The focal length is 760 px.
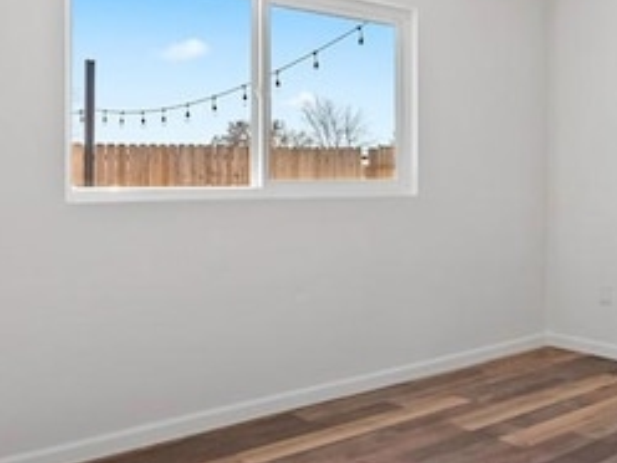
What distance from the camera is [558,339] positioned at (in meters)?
4.82

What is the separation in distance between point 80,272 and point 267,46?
136 cm

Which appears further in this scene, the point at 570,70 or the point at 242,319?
the point at 570,70

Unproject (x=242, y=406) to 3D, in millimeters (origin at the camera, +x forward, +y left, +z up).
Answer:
(3715, 275, -810)

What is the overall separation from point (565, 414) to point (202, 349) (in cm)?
171

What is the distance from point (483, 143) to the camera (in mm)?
4535

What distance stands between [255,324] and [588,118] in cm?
244

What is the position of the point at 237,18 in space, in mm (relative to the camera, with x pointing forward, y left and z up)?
(3745, 314, 1020)

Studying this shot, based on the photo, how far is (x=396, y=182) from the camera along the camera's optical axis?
4305 mm

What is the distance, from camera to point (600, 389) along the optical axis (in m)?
3.83

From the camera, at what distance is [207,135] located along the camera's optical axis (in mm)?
3691

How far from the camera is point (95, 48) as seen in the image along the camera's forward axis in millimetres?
3408

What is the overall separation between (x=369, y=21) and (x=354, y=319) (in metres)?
1.63

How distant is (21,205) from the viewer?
10.4 feet

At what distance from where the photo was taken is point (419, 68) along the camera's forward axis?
167 inches

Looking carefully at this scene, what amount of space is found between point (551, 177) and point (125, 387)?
9.51ft

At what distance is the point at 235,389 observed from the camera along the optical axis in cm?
371

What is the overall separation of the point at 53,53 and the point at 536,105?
2895mm

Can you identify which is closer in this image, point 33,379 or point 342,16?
point 33,379

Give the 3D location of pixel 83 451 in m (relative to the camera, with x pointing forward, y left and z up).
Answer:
(3.33, 0.85, -0.87)

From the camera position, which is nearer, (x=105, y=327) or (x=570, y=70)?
(x=105, y=327)
